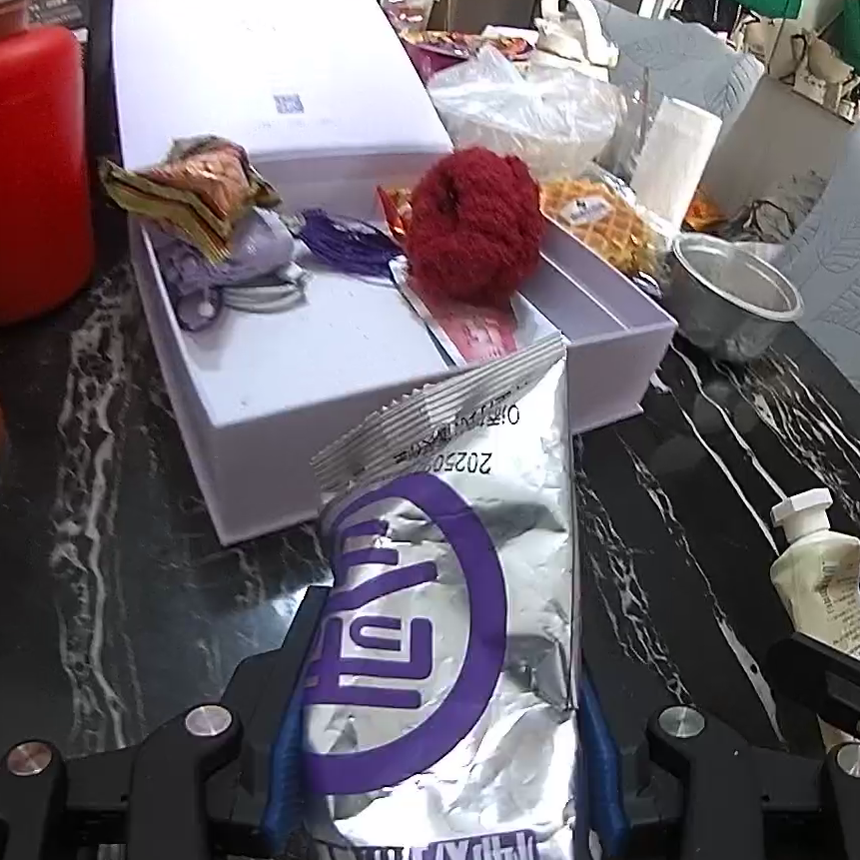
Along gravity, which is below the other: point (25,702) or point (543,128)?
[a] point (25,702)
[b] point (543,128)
[a]
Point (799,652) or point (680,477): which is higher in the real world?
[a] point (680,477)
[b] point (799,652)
[b]
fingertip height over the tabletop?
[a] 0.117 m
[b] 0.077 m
[b]
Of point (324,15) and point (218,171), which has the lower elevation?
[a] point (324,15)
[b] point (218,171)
[b]
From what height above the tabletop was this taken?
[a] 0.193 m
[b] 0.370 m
[a]
